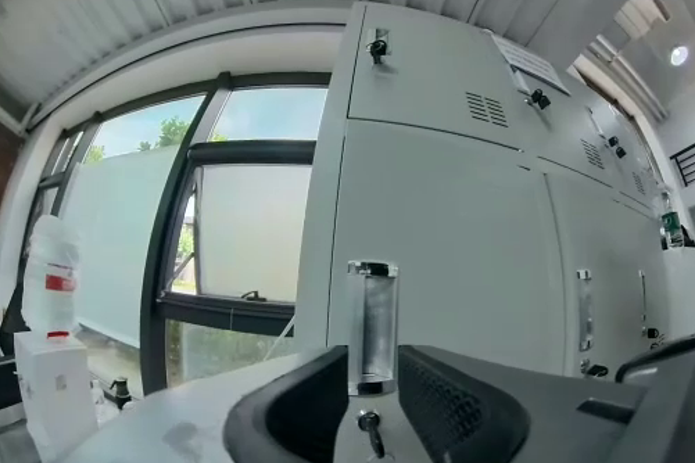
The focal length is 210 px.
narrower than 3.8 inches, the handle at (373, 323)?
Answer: Yes
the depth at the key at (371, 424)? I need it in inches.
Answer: 5.2 inches
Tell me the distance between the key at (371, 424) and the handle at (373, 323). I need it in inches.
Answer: 3.2 inches
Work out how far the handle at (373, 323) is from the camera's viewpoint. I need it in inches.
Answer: 6.4 inches
